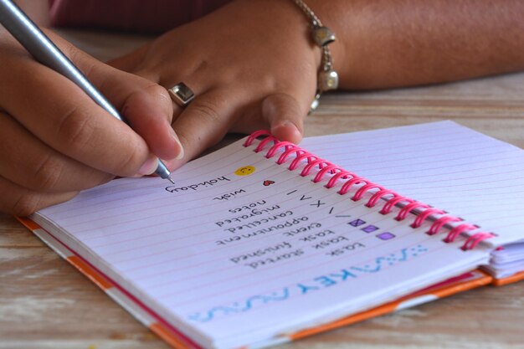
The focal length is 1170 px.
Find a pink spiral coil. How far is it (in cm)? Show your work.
Position in the image: (367, 187)
Endpoints: (249, 137), (490, 238)
Size in the image = √((490 - 249)² + (238 - 137)²) = 261 px
True size ≈ 15.5 cm
Depth = focal length · true size / size in the image = 1170 · 15.5 / 261 = 69.5 cm
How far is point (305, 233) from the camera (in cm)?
65.7
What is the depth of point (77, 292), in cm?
63.2
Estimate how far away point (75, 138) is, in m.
0.664
